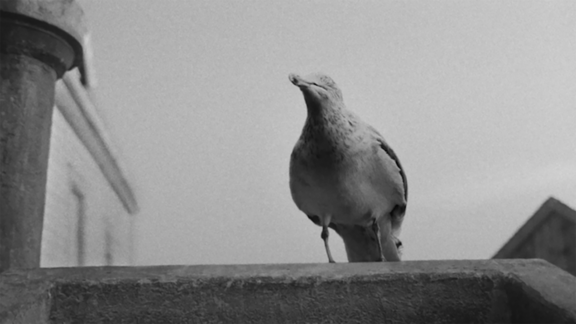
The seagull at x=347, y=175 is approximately 20 centimeters in width.
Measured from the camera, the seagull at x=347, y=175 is 143 centimeters away.
